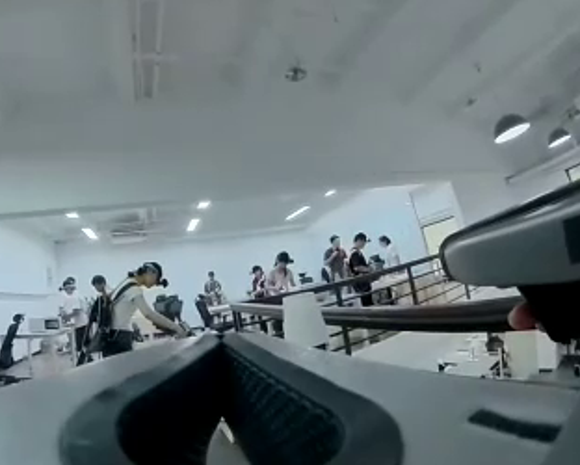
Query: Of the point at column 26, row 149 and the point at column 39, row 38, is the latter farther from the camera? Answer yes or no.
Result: no
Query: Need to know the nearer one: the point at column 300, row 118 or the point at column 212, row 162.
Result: the point at column 212, row 162
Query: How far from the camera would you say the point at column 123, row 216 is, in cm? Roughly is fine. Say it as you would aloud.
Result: four hundred forty-two centimetres
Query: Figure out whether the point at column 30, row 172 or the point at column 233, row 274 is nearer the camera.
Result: the point at column 30, row 172
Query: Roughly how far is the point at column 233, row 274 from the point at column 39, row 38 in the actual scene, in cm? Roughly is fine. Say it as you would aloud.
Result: four hundred sixty-eight centimetres
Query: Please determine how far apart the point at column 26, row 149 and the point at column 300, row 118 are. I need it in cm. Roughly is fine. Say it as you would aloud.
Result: three hundred thirty-eight centimetres
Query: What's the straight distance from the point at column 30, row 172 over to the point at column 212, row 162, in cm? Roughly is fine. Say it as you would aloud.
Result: two hundred two centimetres
